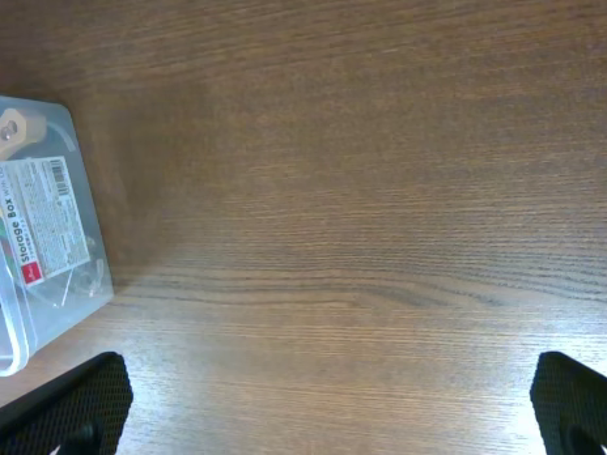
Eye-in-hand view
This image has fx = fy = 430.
1. For the log: distance between the wooden handle at (20, 128) and the container at (29, 226)?
6.5 cm
2. Length of the white label at (34, 191) (longest side)?
7.9 cm
